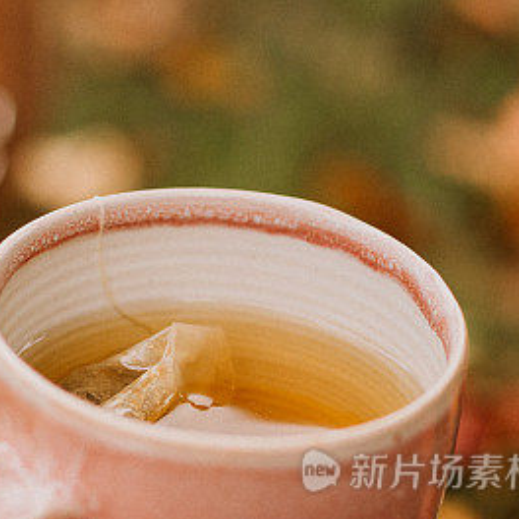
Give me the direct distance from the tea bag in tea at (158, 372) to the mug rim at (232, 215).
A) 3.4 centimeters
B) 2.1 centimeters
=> A)
